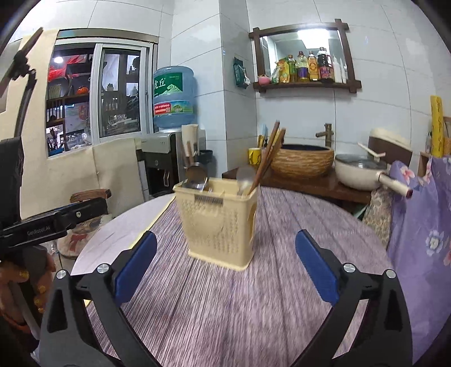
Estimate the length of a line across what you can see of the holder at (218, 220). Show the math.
True size ≈ 17.3 cm
Edges: (210, 262), (218, 177)
Size in pixels = √((218 - 210)² + (262 - 177)²) = 85 px
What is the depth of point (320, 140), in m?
1.018
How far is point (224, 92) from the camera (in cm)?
90.8
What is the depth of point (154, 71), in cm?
99.7
